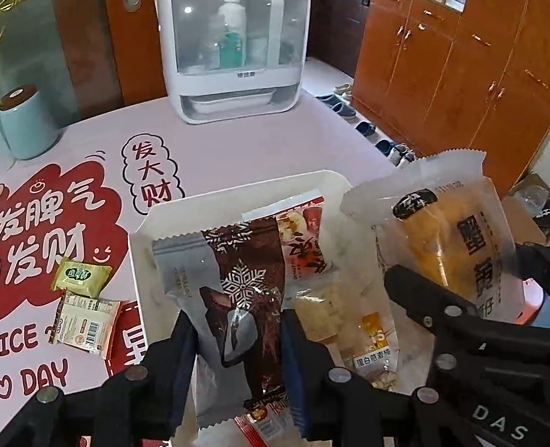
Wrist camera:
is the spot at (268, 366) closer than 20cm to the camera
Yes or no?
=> yes
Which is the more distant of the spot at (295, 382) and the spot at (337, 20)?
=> spot at (337, 20)
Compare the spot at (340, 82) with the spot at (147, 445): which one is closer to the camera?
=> spot at (147, 445)
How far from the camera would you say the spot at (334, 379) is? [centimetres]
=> 7.4
